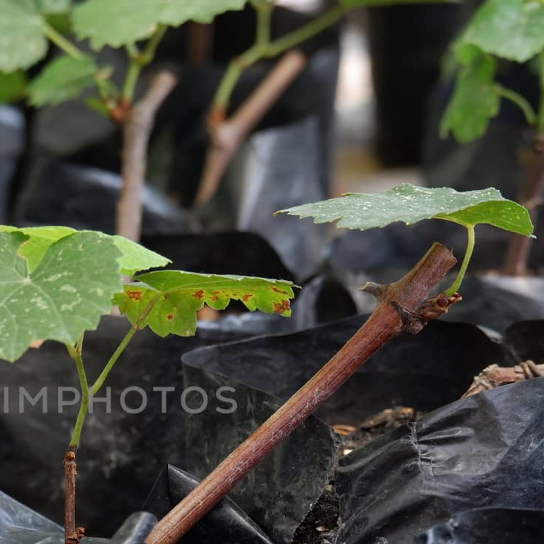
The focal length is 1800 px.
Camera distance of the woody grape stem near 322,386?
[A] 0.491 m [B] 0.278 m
[A]
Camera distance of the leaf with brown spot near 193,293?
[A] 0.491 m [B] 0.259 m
[A]
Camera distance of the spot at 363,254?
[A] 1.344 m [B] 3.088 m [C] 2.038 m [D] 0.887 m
[D]
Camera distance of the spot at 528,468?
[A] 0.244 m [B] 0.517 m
[B]
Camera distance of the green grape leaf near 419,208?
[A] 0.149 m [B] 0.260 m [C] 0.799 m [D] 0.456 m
[D]
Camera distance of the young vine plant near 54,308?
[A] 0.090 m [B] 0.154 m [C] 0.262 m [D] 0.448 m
[D]
